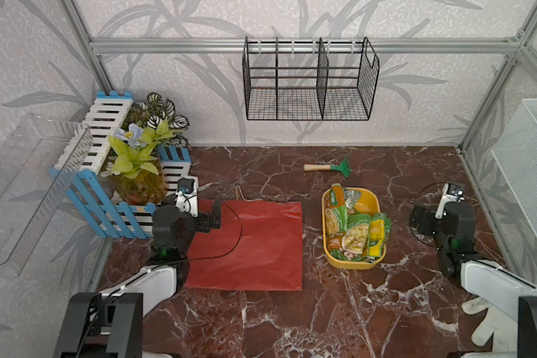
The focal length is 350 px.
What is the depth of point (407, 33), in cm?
97.1
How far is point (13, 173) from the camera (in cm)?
73.2
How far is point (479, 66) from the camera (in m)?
1.041
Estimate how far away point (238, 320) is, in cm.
85.3
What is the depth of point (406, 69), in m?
1.054
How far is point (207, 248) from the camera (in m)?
0.947
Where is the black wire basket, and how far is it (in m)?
(284, 79), 1.063 m
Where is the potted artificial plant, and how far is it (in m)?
(139, 167), 0.850 m
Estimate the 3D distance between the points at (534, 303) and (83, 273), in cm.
103.8
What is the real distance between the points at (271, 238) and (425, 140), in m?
0.710
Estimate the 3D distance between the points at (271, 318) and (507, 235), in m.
0.758
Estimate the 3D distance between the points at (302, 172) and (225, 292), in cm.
46.5
